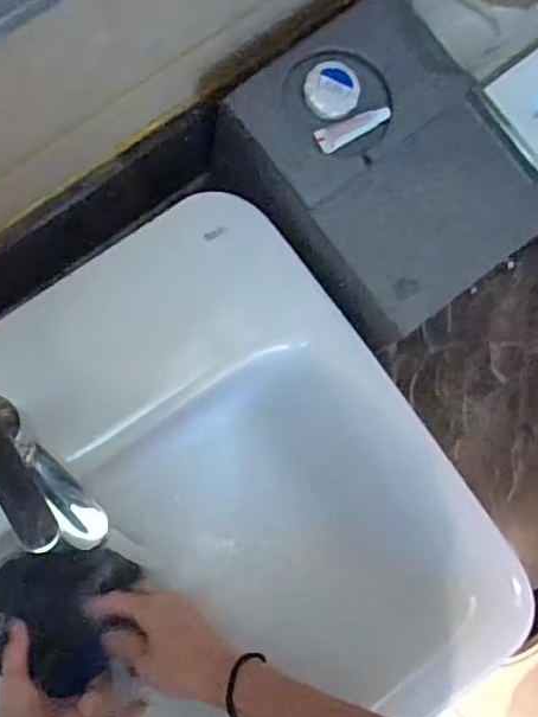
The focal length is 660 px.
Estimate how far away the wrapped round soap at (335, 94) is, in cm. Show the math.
Edge pixels: (332, 59), (332, 121)
True size ≈ 4.7 cm
Size in the image = 121 - 59 = 62 px
Distance = focal length * true size / size in the image = 660 * 4.7 / 62 = 50.0 cm
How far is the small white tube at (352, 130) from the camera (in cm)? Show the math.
Edge pixels: (316, 144), (391, 115)
True size ≈ 6.1 cm
Size in the image = sqrt((391 - 316)^2 + (144 - 115)^2) = 80 px
Distance = focal length * true size / size in the image = 660 * 6.1 / 80 = 50.3 cm
